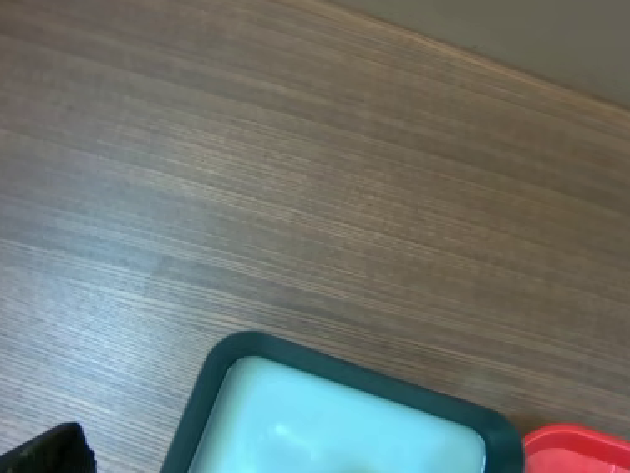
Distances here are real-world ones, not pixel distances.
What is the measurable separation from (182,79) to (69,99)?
0.264 feet

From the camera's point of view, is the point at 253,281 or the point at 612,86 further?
the point at 612,86

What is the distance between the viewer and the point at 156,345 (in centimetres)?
34.6

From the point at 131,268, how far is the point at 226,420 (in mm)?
117

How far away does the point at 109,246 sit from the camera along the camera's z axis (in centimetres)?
36.9

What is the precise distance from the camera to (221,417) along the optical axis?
328mm

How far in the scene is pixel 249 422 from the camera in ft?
1.072

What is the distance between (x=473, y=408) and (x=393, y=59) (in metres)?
0.274

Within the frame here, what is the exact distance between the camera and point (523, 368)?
13.72 inches

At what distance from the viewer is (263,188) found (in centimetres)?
39.0

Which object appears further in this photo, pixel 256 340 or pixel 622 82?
pixel 622 82

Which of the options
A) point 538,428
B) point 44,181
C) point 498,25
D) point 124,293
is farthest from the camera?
point 498,25

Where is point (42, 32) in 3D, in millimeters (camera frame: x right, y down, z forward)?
(-201, -151, 429)

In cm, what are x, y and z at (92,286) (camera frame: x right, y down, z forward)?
(-14.1, 3.2, 35.9)

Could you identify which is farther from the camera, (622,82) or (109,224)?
(622,82)

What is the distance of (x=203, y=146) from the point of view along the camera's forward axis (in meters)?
0.400

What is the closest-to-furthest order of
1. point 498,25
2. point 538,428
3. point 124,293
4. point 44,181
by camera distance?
point 538,428, point 124,293, point 44,181, point 498,25

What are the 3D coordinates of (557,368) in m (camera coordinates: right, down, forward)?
(0.164, 0.089, 0.349)

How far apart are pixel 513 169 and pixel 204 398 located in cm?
27.4

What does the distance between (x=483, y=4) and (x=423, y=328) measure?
24.5 centimetres

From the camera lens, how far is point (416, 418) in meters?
0.329

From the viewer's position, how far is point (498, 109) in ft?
1.390

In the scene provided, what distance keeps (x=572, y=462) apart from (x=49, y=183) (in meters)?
0.390
